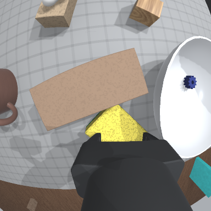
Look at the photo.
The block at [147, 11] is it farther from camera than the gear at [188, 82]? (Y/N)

N.

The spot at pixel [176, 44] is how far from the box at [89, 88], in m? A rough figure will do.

0.20 m.

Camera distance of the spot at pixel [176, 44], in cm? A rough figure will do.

17 cm.

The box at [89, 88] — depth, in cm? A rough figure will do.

11 cm.

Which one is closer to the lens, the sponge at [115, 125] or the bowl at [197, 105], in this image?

The sponge.

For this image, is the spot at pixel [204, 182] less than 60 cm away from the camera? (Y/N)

N.

